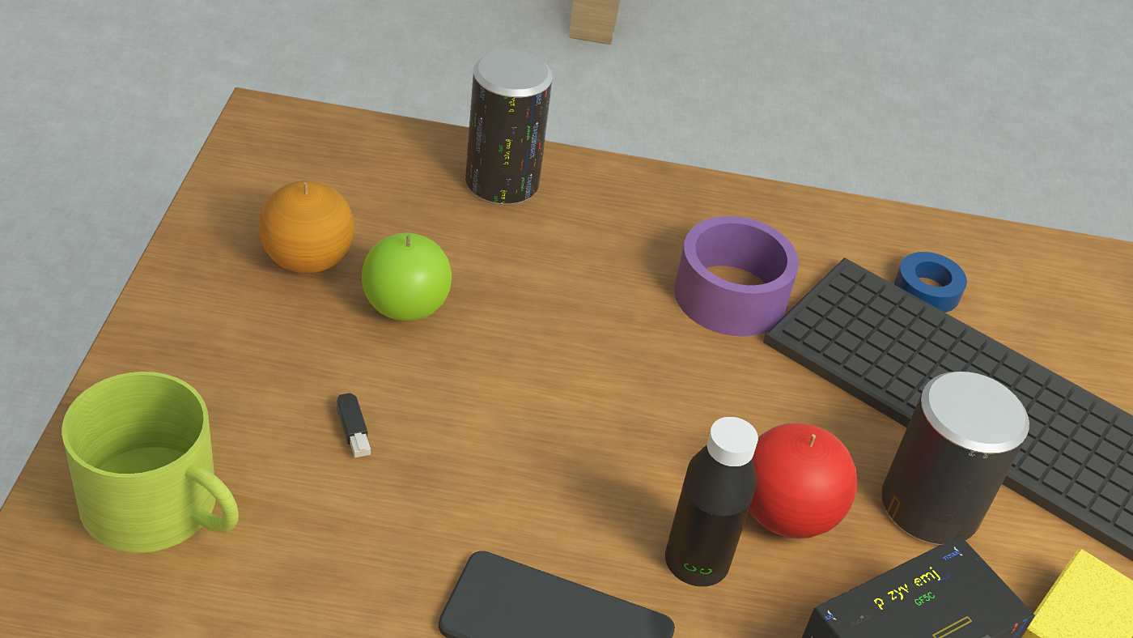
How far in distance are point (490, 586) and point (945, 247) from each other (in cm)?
56.1

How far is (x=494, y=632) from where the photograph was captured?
0.881m

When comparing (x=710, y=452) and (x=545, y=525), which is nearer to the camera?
(x=710, y=452)

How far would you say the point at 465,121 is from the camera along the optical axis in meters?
2.519

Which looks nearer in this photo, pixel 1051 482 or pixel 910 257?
pixel 1051 482

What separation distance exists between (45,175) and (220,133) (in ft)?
3.916

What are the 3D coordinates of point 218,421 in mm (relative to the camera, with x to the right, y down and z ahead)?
(-252, 74, 992)

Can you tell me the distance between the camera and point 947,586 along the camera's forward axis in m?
0.864

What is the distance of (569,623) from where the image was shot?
892 mm

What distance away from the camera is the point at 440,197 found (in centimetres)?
120.2

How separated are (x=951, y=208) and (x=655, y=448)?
1.631 meters

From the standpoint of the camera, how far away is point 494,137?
45.26 inches

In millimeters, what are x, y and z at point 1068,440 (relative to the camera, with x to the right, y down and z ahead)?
(386, 93, 1054)

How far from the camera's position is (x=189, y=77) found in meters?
2.524

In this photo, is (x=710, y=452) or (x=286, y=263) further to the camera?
(x=286, y=263)

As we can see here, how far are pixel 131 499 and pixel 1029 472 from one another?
638 millimetres

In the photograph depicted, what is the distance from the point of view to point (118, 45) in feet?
8.433

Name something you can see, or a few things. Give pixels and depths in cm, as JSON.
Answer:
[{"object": "plug", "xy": [353, 424], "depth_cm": 98.9}]
